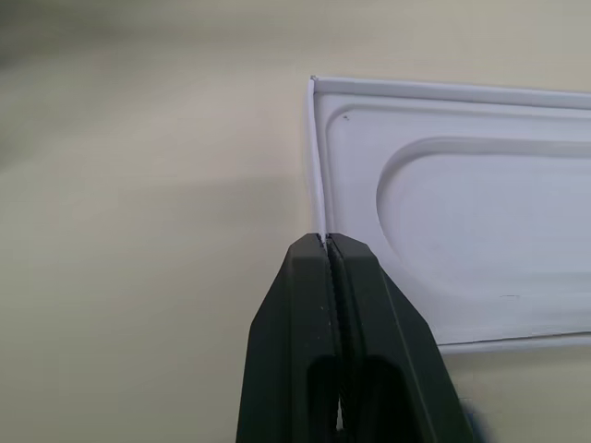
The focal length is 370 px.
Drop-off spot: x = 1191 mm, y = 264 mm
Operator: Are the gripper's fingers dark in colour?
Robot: Yes, the gripper's fingers are dark.
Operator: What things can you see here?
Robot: A white tray-like item, dark gripper fingers and a pale surface.
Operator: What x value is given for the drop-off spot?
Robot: The x value given for the drop-off spot is 1191 mm.
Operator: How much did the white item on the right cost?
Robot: The photo can't show what it cost.
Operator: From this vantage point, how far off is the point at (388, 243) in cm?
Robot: 10.8
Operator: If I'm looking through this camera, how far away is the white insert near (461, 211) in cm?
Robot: 11.6
